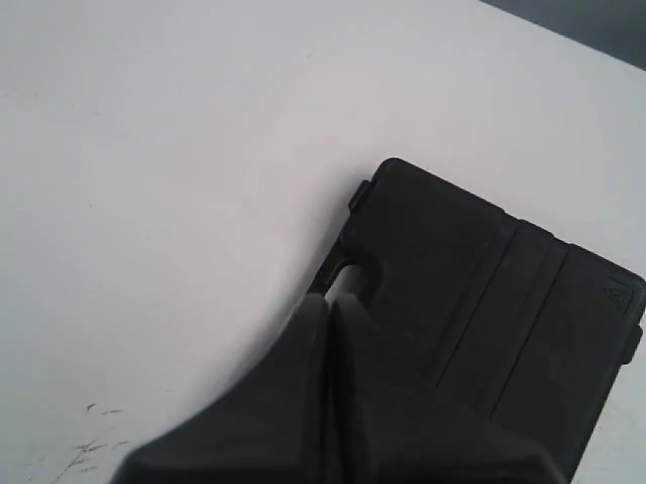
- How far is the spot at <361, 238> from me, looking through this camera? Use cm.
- 37.0 cm
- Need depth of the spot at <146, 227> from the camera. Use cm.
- 44.3 cm
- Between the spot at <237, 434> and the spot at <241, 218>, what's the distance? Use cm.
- 38.5 cm
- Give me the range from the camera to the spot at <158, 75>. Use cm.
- 48.4 cm
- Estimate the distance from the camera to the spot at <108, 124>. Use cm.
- 47.3 cm
